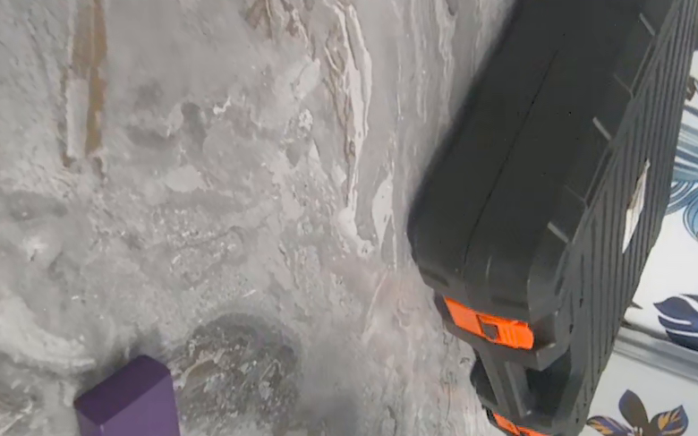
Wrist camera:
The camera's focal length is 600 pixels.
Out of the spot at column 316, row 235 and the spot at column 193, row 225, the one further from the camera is the spot at column 316, row 235.
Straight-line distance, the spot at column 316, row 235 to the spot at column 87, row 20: 14.1 cm.
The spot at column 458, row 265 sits 31.7 cm from the camera.
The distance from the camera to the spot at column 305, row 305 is 27.4 cm.
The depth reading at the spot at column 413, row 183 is 33.8 cm.
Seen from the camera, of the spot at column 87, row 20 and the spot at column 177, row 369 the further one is the spot at column 177, row 369.
